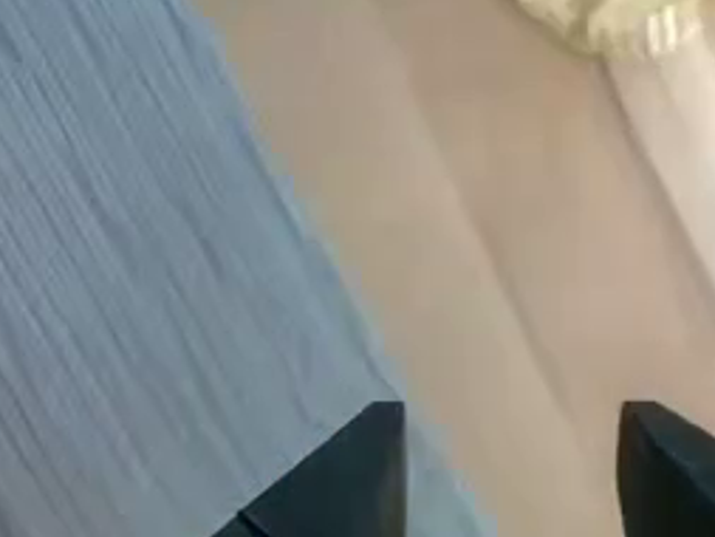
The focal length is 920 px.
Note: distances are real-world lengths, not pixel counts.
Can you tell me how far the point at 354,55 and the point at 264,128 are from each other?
0.030m

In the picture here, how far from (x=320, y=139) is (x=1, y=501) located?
107mm

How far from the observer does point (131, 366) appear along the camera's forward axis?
20.9 centimetres

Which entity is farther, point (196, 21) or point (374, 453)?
point (196, 21)

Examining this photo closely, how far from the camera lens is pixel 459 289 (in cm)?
22.9

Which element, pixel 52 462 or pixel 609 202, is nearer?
pixel 52 462

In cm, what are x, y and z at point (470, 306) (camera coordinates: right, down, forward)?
(2.9, 1.0, 22.9)

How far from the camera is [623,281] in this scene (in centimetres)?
23.9

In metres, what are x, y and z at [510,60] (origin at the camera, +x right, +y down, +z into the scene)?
(0.041, -0.055, 0.242)

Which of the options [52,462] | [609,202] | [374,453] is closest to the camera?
[374,453]

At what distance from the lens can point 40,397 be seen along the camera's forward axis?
0.205m

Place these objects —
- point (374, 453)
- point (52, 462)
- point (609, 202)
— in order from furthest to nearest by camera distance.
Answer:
point (609, 202), point (52, 462), point (374, 453)

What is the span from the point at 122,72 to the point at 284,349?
0.074 m

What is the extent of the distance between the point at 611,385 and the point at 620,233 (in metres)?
0.041

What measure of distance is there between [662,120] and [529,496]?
0.109m

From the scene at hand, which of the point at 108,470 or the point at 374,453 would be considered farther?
the point at 108,470

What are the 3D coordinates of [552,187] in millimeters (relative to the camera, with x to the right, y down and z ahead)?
(51, -21, 239)

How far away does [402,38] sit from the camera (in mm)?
236

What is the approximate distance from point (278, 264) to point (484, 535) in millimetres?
82

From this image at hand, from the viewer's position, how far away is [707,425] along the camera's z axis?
238mm

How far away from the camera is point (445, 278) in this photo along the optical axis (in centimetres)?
22.8

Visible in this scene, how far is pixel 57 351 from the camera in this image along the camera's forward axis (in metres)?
0.207

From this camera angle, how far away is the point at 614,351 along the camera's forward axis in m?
0.235
